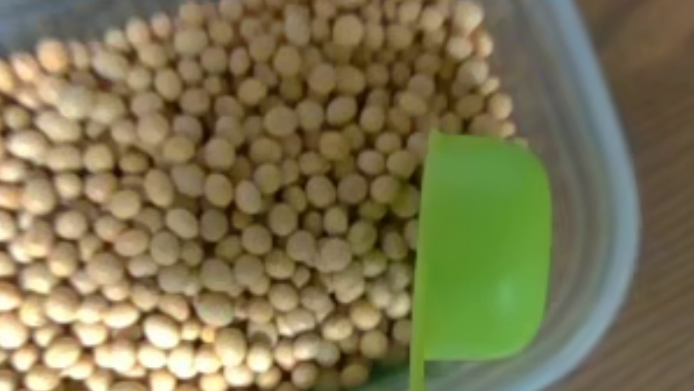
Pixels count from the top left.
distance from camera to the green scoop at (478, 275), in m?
About 0.127 metres.
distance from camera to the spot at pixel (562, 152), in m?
About 0.164 metres.
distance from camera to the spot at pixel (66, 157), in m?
About 0.161 metres.
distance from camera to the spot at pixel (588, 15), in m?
About 0.236 metres.
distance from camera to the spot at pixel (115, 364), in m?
About 0.161 metres.
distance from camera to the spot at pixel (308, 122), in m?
About 0.172 metres.
